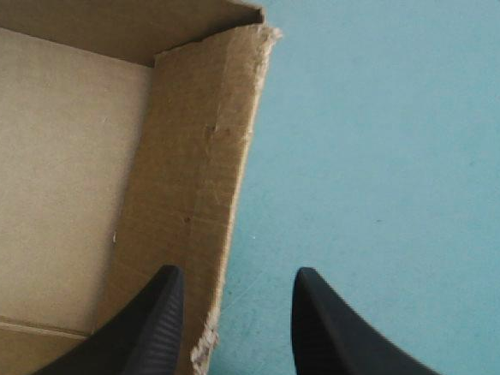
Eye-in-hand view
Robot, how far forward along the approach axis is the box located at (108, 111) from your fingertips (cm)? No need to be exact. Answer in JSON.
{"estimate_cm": 17}
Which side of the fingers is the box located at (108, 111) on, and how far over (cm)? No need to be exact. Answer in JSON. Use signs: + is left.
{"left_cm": 8}
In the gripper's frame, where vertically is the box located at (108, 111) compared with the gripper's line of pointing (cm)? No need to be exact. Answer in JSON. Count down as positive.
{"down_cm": -2}
